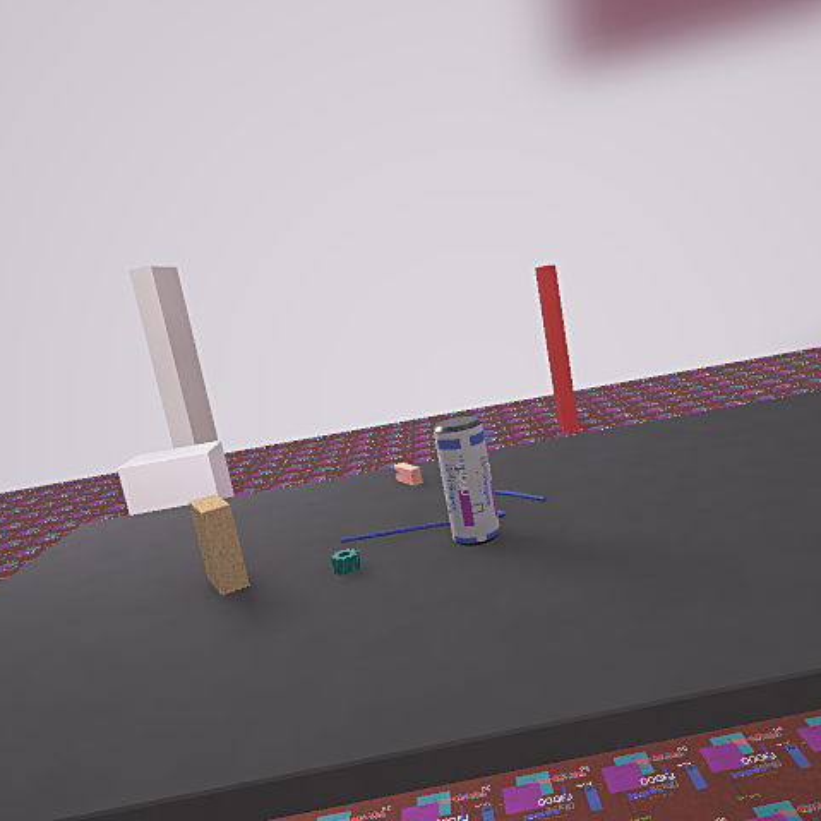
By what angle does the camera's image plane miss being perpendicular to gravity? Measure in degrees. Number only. 80
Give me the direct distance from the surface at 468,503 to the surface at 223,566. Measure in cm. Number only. 26.7
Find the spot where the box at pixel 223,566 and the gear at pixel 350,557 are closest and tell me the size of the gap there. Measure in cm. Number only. 9.2
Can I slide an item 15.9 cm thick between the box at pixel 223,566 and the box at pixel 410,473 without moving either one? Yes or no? yes
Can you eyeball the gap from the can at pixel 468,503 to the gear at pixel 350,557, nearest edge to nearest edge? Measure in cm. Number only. 10.4
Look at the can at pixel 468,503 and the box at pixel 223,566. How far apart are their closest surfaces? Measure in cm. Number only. 22.4
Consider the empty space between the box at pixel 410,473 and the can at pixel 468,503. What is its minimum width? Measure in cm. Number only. 23.7
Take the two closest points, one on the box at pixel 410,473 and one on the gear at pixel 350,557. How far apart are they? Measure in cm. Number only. 26.9
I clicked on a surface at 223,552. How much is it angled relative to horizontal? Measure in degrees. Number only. 90
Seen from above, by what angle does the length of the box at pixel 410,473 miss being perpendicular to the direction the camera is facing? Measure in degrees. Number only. 61
